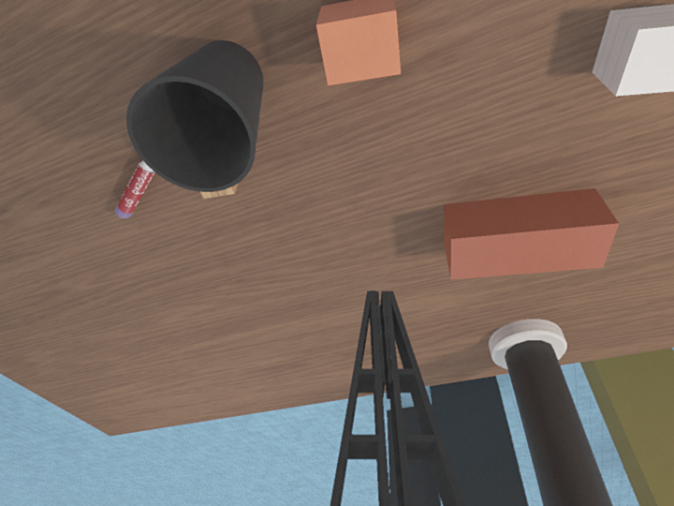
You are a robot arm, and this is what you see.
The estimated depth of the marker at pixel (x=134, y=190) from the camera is 0.394 metres.
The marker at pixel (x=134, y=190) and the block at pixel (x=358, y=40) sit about 0.249 metres from each other.
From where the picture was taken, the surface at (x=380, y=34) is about 0.265 metres away.
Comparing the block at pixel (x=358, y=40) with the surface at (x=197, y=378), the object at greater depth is the surface at (x=197, y=378).
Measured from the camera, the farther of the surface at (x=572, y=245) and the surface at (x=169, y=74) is the surface at (x=572, y=245).
